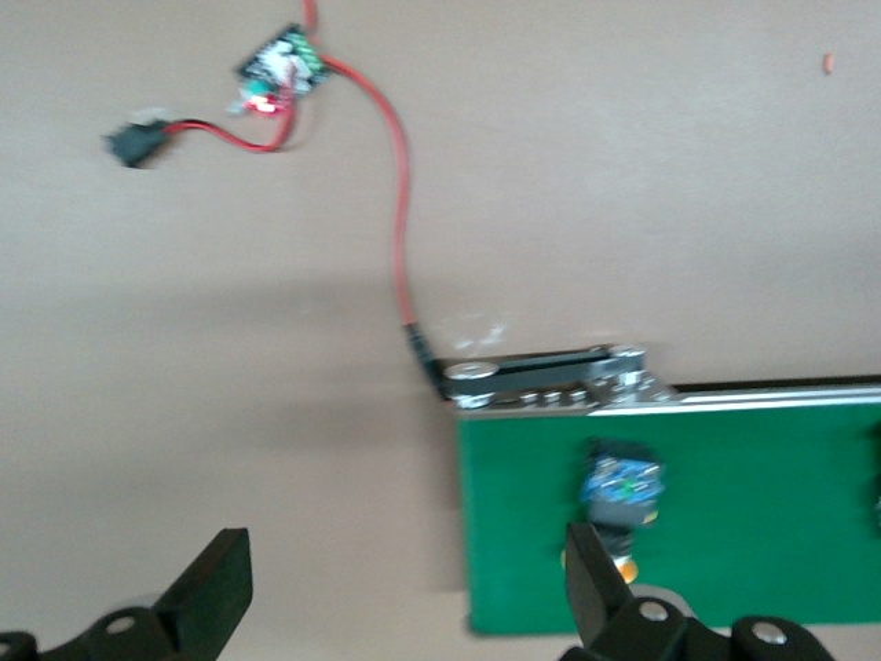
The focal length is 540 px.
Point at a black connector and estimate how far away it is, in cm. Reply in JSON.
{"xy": [132, 143], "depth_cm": 33.7}
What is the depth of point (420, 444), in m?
0.39
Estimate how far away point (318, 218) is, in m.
0.36
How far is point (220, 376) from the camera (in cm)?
38.4
